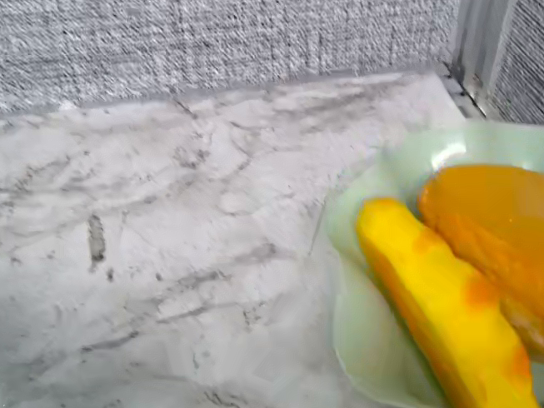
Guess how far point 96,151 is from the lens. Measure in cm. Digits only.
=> 44.3
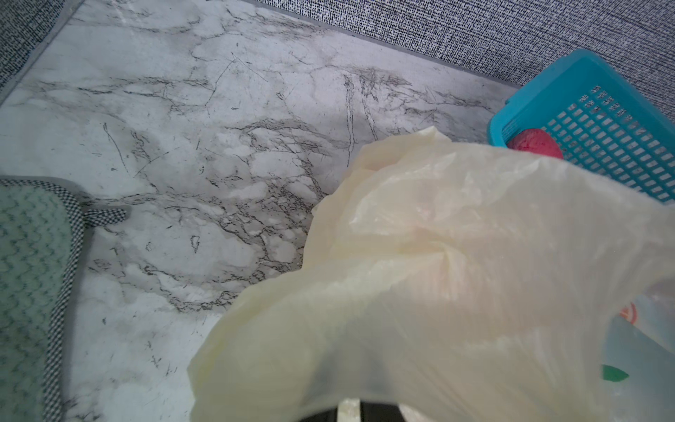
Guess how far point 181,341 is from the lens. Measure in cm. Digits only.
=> 19.6
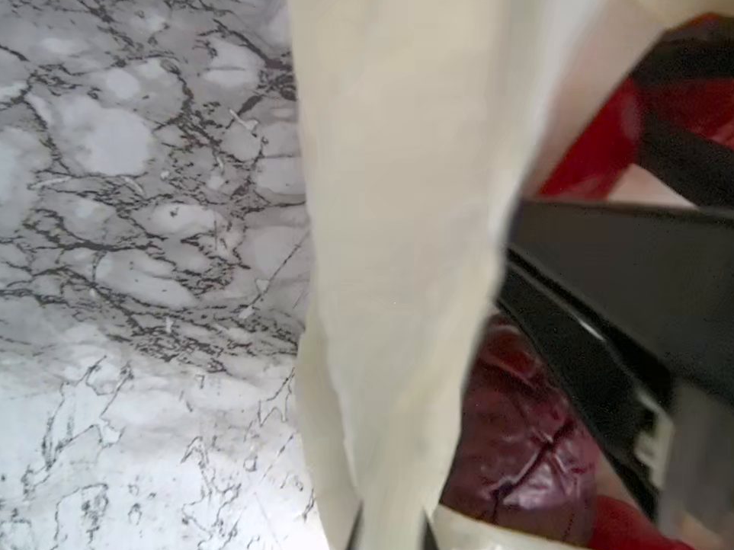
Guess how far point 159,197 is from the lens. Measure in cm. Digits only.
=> 16.5
